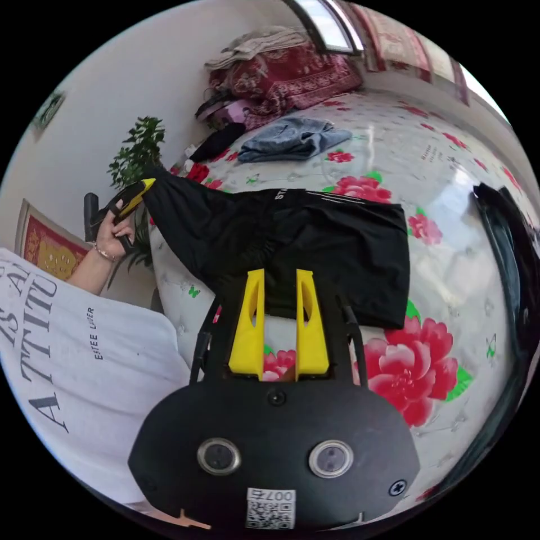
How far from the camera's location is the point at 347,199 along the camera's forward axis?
0.291 m

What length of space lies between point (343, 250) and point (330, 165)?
288 mm

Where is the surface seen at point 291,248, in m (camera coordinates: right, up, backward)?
(0.043, 0.050, -0.297)

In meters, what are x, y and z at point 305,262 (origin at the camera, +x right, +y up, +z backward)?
(0.067, 0.023, -0.281)

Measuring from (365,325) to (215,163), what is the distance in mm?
876

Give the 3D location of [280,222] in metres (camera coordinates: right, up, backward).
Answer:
(0.025, 0.111, -0.322)

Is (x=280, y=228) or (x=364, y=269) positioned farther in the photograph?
(x=280, y=228)

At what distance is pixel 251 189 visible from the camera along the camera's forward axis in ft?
1.443

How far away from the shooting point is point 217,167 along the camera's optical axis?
2.020ft

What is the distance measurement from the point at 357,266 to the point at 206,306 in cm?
31.9

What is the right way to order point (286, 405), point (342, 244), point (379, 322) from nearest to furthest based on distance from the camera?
point (286, 405) → point (379, 322) → point (342, 244)

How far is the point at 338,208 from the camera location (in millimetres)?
285

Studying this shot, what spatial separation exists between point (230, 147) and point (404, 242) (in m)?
0.901

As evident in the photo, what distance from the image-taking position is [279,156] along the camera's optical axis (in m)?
0.441

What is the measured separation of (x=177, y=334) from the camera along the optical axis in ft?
1.128

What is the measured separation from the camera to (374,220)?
0.251 m

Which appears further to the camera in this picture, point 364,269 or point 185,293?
point 185,293

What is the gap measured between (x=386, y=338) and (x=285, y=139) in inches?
22.45

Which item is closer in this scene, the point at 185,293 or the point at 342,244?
the point at 342,244

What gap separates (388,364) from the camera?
0.174 metres

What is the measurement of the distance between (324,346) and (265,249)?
0.888ft

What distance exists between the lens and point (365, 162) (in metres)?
0.326

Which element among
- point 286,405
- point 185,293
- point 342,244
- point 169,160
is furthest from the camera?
point 169,160
